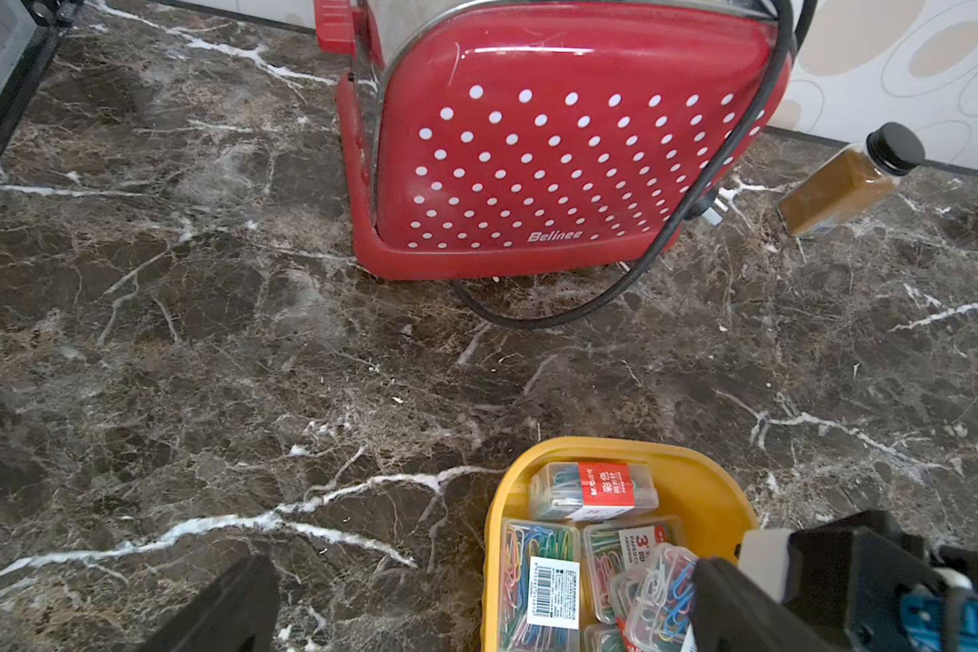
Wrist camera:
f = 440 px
How far apart are the jaw tips and the red white-dotted toaster at x=567, y=150?
1. 21.0 centimetres
2. 14.2 centimetres
1.
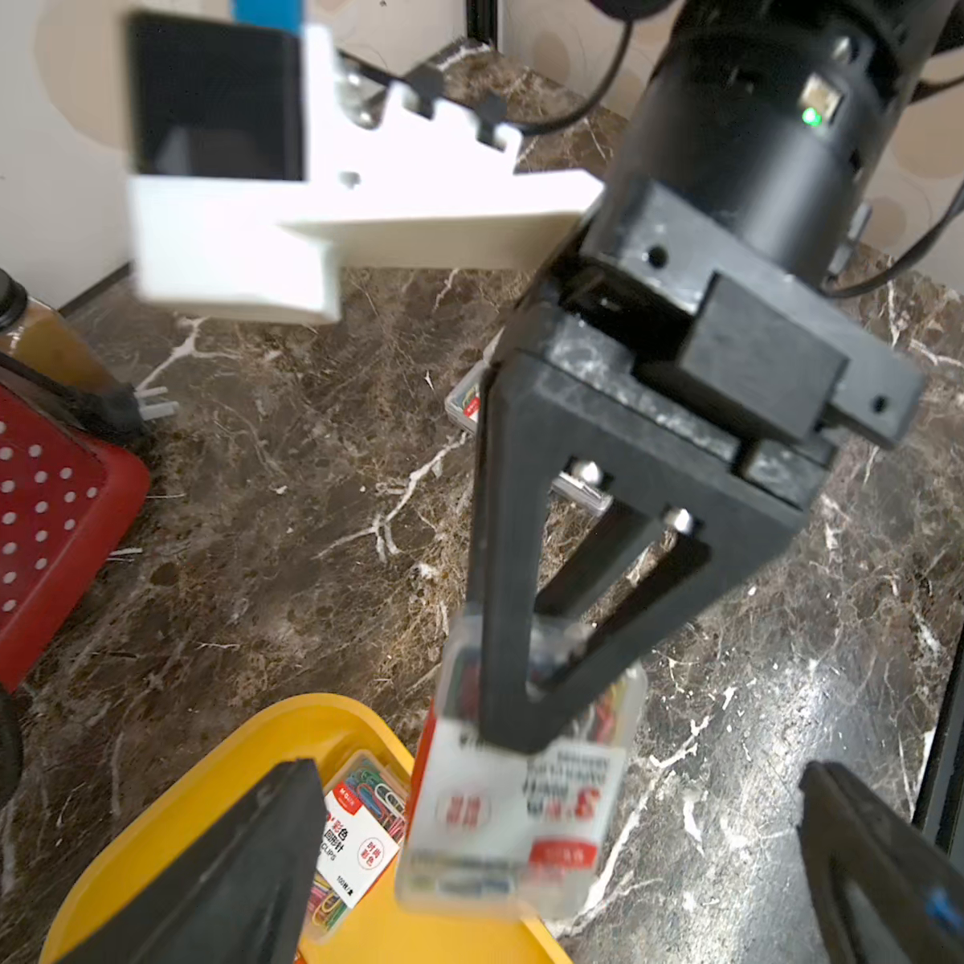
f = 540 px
How far apart are the jaw tips and the held case at x=511, y=818?
1. 3.0 centimetres
2. 4.7 centimetres
3. 7.3 centimetres
4. 2.0 centimetres
2.
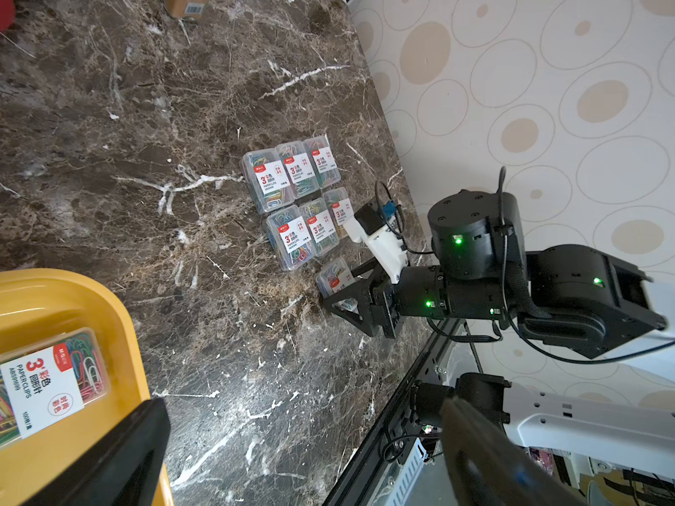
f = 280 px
How far apart are the jaw tips and the mustard-yellow storage box at x=33, y=302?
1. 44.7 centimetres
2. 89.8 centimetres
3. 22.3 centimetres
4. 180.2 centimetres
3.
